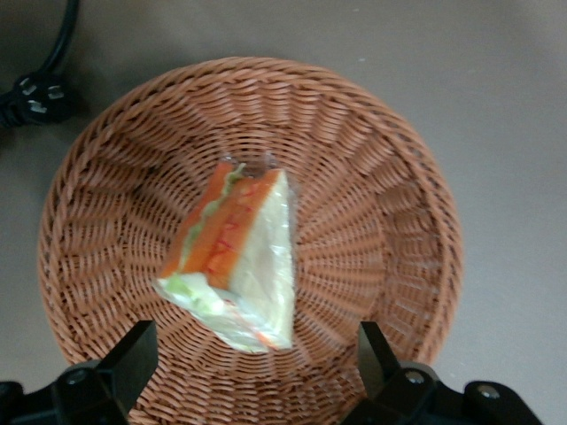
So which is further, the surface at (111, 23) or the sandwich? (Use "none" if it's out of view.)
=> surface at (111, 23)
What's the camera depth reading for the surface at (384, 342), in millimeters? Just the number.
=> 128
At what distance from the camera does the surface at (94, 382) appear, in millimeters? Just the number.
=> 103
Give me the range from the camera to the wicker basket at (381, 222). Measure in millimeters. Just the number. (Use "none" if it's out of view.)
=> 273
